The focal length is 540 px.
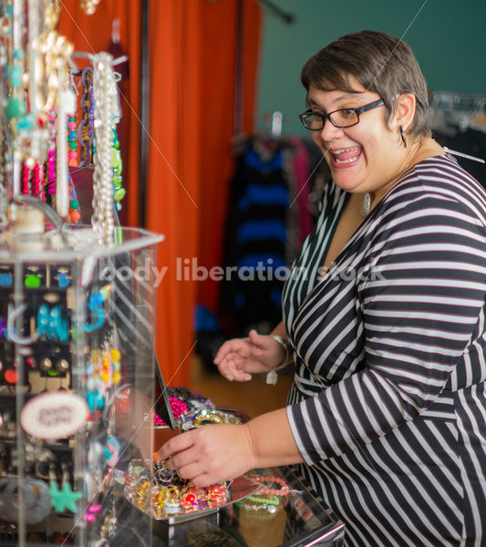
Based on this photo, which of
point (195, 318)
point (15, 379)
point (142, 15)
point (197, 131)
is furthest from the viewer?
point (195, 318)

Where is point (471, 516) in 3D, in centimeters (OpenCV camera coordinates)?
(38, 40, 89)

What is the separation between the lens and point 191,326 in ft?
9.41

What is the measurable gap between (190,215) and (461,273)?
6.50 feet

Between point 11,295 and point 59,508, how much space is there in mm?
256

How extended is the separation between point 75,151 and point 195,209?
195 cm

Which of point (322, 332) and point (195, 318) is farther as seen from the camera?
point (195, 318)

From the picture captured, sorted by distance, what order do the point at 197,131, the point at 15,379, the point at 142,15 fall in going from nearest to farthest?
the point at 15,379
the point at 142,15
the point at 197,131

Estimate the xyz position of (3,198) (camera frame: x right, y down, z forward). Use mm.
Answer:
(-296, -93, 664)

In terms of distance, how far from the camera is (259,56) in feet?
11.8

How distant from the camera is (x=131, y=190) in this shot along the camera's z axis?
2.12 metres

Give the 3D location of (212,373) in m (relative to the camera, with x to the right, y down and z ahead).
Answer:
(-0.19, 0.64, 3.46)

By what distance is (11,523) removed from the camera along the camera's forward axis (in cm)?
66

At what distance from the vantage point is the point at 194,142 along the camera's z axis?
261 cm

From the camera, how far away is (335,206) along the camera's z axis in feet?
4.09

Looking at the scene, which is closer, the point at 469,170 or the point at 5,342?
the point at 5,342

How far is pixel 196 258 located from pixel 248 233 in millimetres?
348

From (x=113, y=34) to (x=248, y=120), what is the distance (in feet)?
6.48

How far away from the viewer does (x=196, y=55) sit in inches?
101

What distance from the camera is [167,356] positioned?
2.38 m

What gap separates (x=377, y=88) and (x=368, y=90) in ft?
0.05

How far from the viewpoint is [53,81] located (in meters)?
0.64

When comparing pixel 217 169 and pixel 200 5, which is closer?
pixel 200 5
